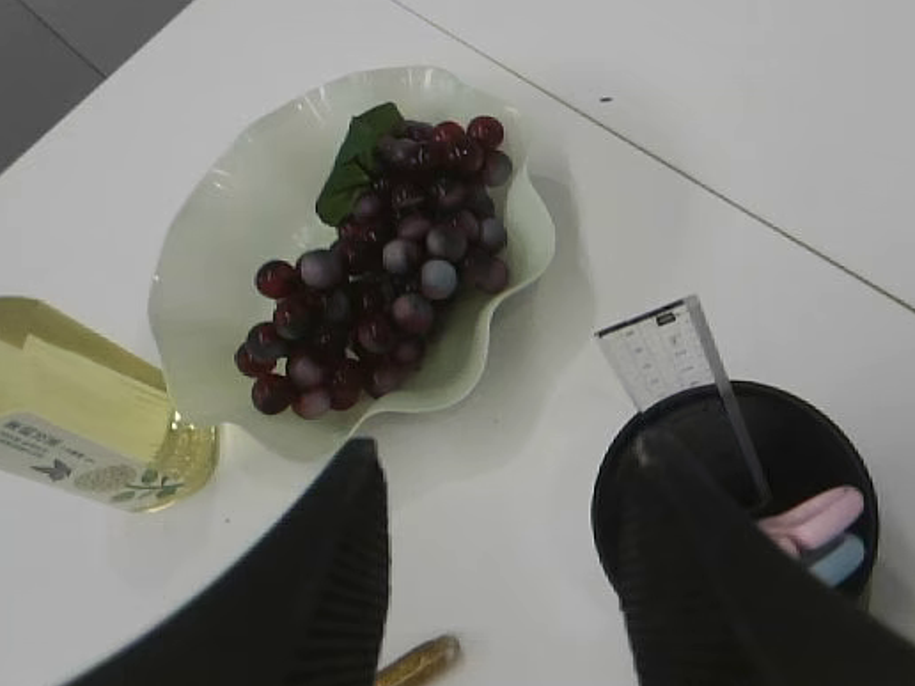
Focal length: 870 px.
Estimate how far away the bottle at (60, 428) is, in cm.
39.1
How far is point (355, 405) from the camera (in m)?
0.420
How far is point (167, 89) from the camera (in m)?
0.632
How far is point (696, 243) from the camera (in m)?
0.425
